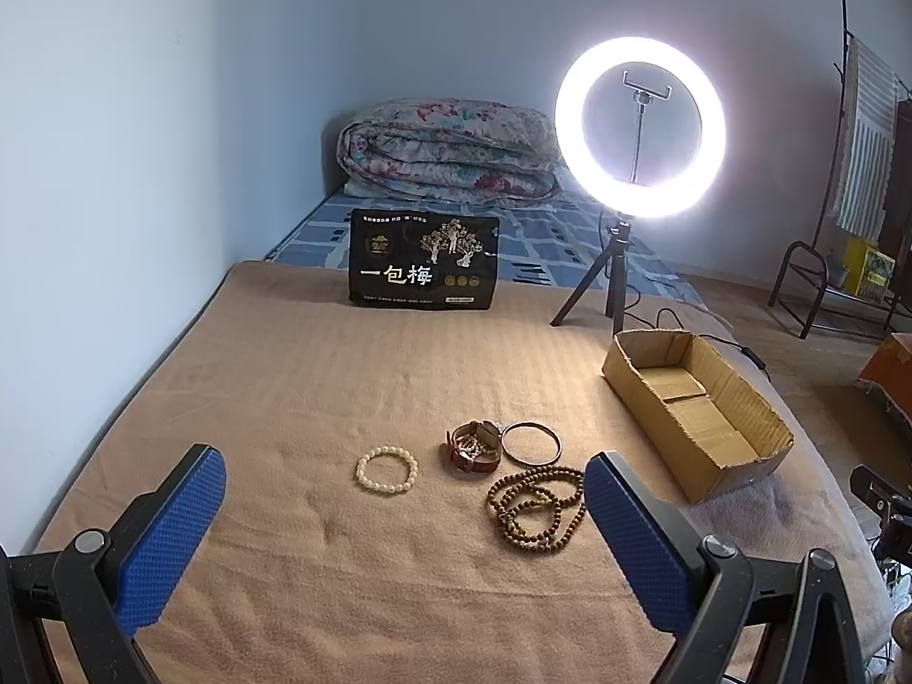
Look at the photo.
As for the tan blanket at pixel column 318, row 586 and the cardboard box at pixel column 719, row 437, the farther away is the cardboard box.
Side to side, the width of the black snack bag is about 15.1 cm.
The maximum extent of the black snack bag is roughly 23.3 cm.
